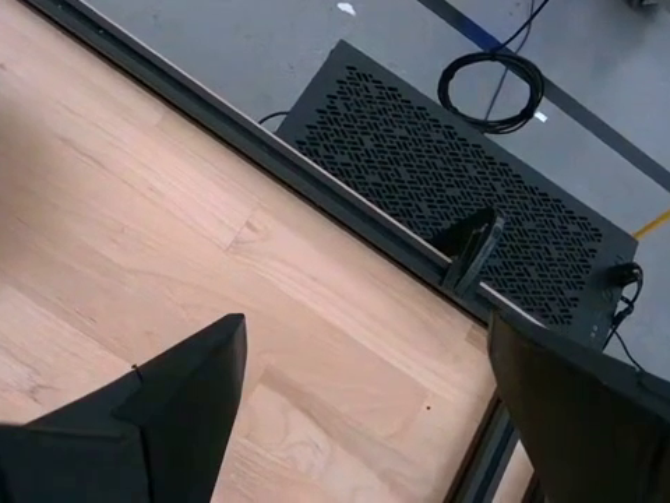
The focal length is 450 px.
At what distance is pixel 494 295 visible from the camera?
0.36m

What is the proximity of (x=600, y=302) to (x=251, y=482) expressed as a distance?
64.0 cm

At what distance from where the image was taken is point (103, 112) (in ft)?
1.07

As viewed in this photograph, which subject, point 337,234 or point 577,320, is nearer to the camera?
point 337,234

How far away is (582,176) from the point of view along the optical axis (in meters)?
1.47

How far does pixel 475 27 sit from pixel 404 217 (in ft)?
3.70

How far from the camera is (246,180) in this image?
1.116ft

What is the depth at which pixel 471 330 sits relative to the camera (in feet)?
1.18

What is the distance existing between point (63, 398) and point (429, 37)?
4.862ft

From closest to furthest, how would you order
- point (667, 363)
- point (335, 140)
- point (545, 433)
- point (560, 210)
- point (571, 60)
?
1. point (545, 433)
2. point (335, 140)
3. point (560, 210)
4. point (667, 363)
5. point (571, 60)

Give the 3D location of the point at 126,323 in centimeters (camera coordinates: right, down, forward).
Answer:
(-14.0, 4.8, 30.0)

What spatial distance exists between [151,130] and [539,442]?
0.33m

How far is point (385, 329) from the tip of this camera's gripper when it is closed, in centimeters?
23.9

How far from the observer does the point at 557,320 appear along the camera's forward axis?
27.40 inches

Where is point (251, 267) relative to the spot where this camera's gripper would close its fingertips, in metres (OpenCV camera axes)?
(-0.068, -0.008, 0.219)

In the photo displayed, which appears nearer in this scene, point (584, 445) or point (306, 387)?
point (584, 445)

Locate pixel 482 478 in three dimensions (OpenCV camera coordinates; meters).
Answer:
(0.106, 0.164, 0.327)

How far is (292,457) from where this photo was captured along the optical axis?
0.31 meters

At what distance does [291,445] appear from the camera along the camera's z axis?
1.014 ft

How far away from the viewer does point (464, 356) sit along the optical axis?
0.35 meters

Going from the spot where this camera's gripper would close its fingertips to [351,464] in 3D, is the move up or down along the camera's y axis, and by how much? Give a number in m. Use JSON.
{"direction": "down", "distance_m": 0.129}

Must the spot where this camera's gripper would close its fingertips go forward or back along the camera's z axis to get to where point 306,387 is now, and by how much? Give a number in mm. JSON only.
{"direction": "forward", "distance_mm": 211}

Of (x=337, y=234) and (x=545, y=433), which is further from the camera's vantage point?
(x=337, y=234)

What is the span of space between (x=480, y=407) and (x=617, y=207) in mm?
1400

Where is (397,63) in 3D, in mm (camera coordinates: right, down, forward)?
(191, -577, 1406)

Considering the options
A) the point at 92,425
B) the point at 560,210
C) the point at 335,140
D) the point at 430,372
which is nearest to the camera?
the point at 92,425

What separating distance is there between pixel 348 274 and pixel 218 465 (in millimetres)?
260
